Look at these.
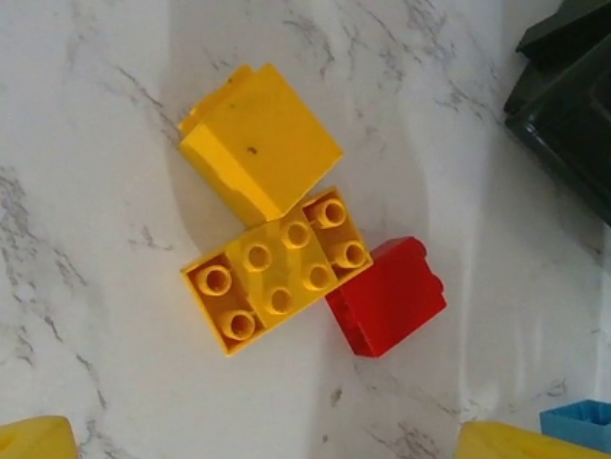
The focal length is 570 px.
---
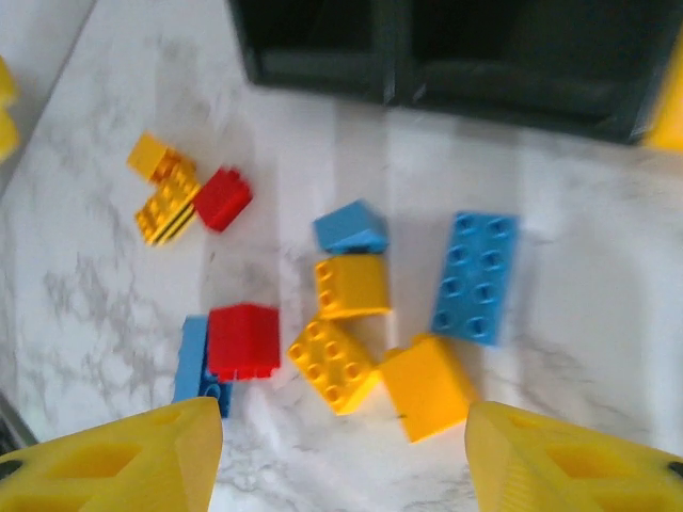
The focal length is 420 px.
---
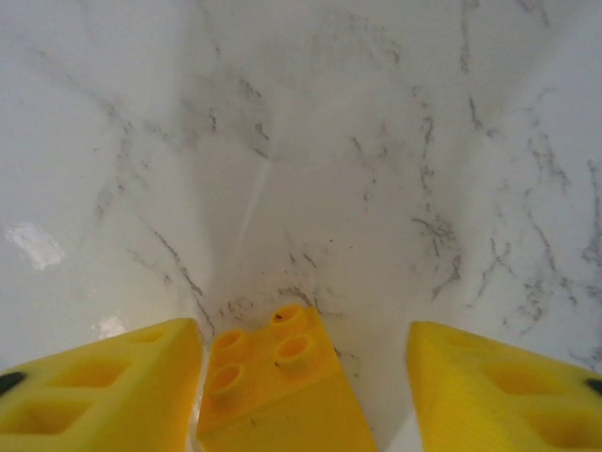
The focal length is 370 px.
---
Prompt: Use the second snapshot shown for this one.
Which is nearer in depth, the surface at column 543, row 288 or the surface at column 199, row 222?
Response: Pretty sure it's the surface at column 543, row 288.

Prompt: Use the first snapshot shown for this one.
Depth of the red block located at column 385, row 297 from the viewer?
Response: The red block located at column 385, row 297 sits about 211 mm away.

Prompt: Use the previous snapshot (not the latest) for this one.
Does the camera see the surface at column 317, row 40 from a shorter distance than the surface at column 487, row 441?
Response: nope

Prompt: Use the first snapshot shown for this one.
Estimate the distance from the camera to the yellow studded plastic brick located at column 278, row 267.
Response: It's roughly 188 mm from the lens.

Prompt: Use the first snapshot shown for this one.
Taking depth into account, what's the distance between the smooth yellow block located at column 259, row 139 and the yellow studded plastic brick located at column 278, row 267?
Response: It's about 42 mm.

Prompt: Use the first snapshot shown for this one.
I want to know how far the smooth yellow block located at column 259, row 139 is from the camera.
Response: It's about 178 mm away.

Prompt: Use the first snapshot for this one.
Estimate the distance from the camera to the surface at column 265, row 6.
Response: 220 mm, roughly.

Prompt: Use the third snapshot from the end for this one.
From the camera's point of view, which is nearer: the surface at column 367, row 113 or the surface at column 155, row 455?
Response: The surface at column 155, row 455 sits closer.

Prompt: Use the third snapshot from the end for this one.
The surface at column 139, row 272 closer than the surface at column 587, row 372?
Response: yep

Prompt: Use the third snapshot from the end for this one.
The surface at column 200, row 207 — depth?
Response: 199 mm or so.

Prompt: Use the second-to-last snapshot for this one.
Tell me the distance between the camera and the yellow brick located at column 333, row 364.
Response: 224 mm, roughly.

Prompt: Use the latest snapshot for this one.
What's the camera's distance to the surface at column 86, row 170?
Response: Close to 88 mm.

